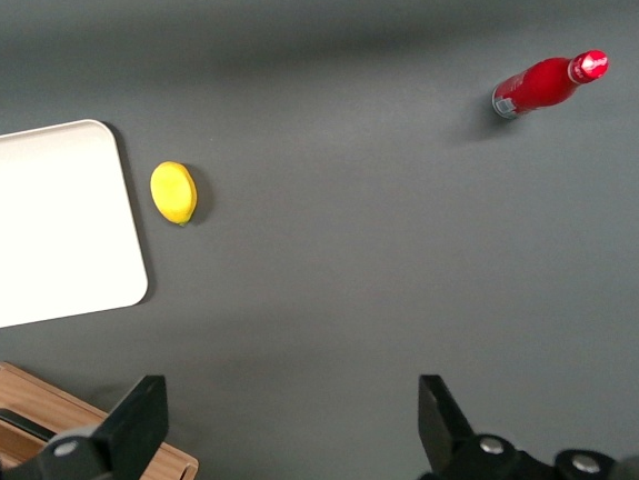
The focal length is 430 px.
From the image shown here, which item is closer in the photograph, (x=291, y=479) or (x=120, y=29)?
(x=120, y=29)

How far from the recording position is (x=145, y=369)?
645 millimetres

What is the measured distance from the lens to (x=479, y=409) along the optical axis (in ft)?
2.174

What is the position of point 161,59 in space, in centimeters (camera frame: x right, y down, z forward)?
(-21.6, -24.8, 57.9)

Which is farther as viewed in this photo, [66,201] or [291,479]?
[291,479]

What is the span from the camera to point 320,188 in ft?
1.997

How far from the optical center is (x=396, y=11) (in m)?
0.574

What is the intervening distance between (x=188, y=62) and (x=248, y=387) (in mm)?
478

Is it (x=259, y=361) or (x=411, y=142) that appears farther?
(x=259, y=361)

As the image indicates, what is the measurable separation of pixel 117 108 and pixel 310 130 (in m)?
0.271

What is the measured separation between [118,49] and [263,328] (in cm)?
44.1

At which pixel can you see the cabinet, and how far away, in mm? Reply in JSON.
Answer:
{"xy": [45, 415], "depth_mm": 595}

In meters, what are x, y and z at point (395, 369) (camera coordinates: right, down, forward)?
(0.114, 0.196, 0.651)

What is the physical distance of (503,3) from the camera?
575 mm

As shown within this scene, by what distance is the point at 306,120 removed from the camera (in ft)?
1.949

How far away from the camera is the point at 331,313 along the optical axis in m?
0.636

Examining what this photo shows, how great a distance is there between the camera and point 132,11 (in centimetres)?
56.9

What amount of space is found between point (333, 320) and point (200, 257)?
216mm
